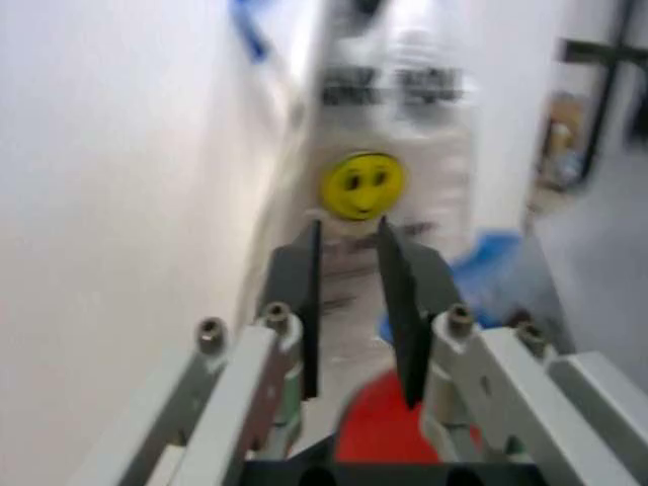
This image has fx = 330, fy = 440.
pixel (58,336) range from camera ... 29.5 cm
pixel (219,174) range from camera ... 33.9 cm
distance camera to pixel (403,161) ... 40.1 cm
